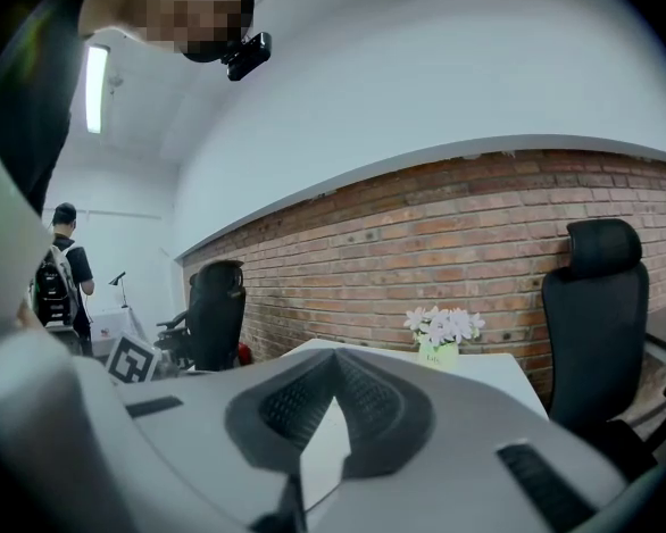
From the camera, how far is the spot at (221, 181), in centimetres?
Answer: 111.1 cm
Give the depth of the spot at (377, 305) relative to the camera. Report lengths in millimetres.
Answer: 684 mm
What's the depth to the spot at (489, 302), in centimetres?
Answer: 46.8 cm
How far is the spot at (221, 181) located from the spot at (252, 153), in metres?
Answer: 0.438 m
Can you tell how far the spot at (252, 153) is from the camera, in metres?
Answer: 0.887 m
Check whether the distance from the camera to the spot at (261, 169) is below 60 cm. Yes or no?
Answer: no
